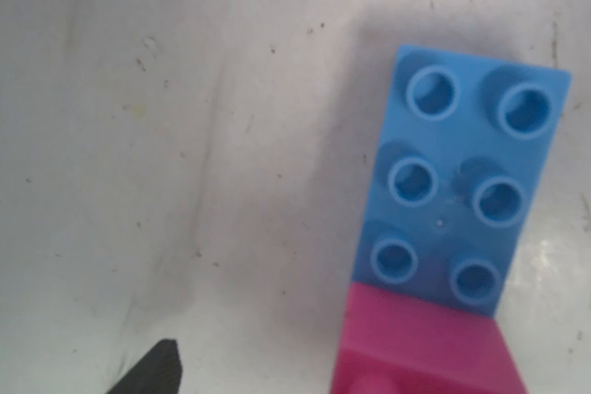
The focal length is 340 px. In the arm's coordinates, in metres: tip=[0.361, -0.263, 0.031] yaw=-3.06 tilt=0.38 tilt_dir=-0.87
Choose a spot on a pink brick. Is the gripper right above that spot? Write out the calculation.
Pink brick: at (429, 389)
Spot straight below the gripper: (322, 339)
Gap right in the image ≈ 0.027 m
Gap up in the image ≈ 0.019 m, after correcting for the viewing angle (in raw pixels, the point is below the landing spot)
Image right, in the arm's axes = (cos(yaw), sin(yaw)) = (cos(-3.06), sin(-3.06)) = (-0.997, -0.082)
Image up, in the arm's axes = (-sin(yaw), cos(yaw)) = (0.082, -0.997)
Move = gap right * image right + gap up * image up = 0.027 * (-0.997, -0.082) + 0.019 * (0.082, -0.997) = (-0.025, -0.021) m
New position = tip + move = (0.361, -0.263) + (-0.025, -0.021) = (0.336, -0.284) m
Distance to move = sqrt((-0.025)^2 + (-0.021)^2) = 0.033 m
Lined up (within 0.02 m)? 0.033 >= 0.02, so no
